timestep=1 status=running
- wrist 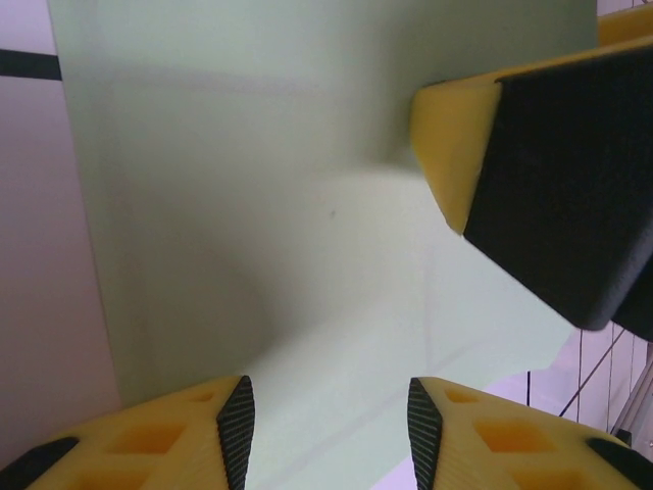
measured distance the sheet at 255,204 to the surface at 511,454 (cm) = 7.0
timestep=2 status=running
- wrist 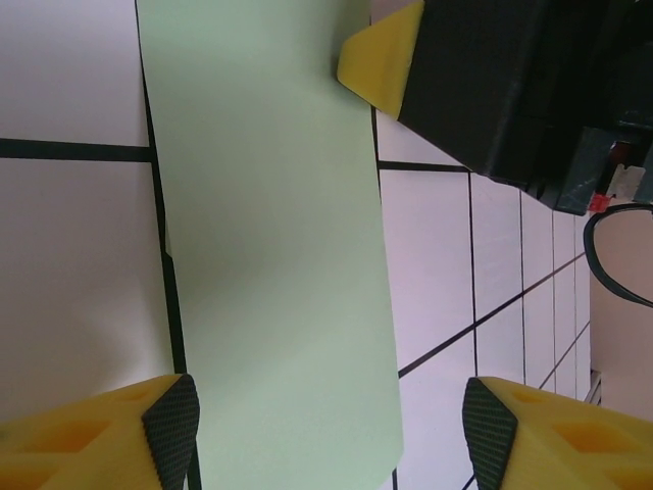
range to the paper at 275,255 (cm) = 13.8
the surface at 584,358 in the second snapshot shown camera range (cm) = 52.9
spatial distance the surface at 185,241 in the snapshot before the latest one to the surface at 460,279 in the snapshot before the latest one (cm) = 11.8
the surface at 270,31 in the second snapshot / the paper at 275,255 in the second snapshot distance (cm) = 7.5
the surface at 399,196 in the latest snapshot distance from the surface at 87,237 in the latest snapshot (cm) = 13.7
